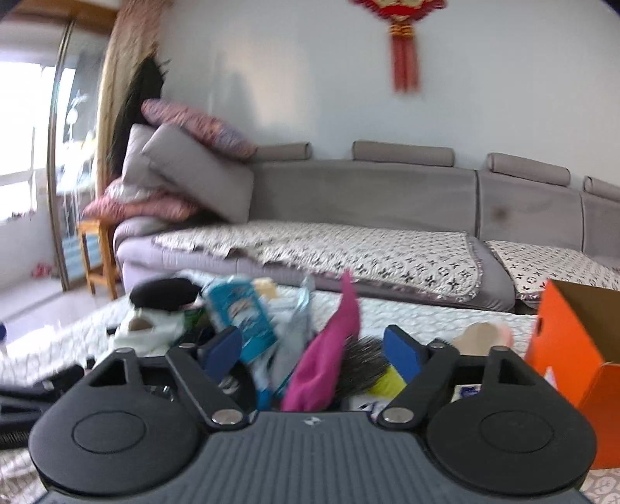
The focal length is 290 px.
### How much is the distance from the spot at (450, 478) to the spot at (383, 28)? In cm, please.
155.6

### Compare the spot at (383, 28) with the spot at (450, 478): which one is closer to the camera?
spot at (450, 478)

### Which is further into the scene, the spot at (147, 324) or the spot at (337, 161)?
spot at (337, 161)

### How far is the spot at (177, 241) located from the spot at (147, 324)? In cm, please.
81.1

